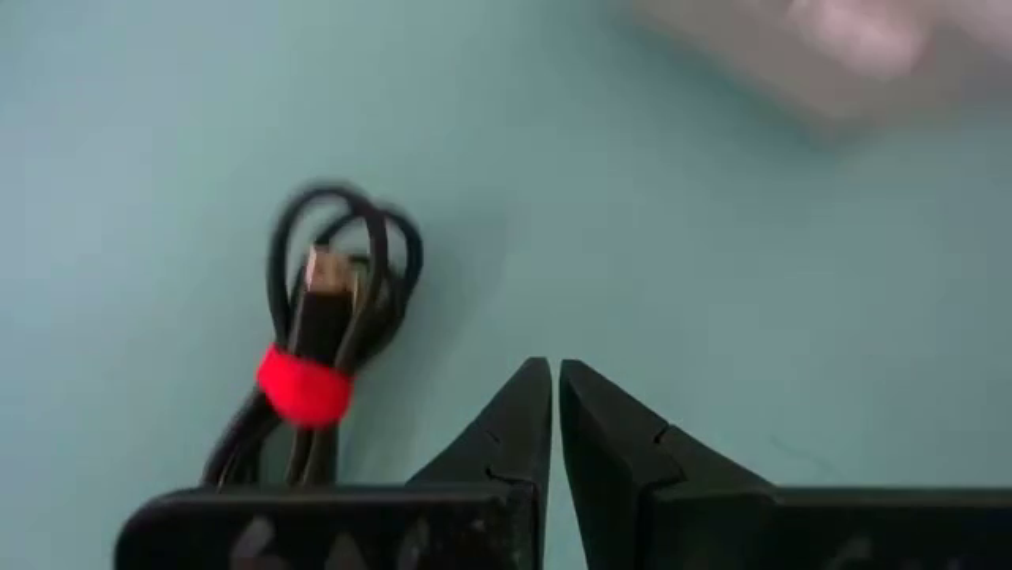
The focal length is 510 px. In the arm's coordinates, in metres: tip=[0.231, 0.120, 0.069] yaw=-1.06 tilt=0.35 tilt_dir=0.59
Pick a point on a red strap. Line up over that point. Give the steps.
Red strap: pixel (307, 388)
Going straight down, the gripper lands at: (545, 341)
Offset right in the picture ~ -0.077 m
Offset up in the picture ~ -0.012 m
Picture right, in the arm's axes = (cos(yaw), sin(yaw)) = (cos(-1.06), sin(-1.06)) = (0.489, -0.872)
Picture up, in the arm's axes = (-sin(yaw), cos(yaw)) = (0.872, 0.489)
Move = offset right * picture right + offset up * picture up = -0.077 * (0.489, -0.872) + (-0.012) * (0.872, 0.489) = (-0.048, 0.061) m
Target = tip + move = (0.231, 0.120) + (-0.048, 0.061) = (0.183, 0.181) m
Distance to move = sqrt((-0.048)**2 + 0.061**2) = 0.078 m
Lined up already (within 0.02 m)? 0.078 >= 0.02, so no
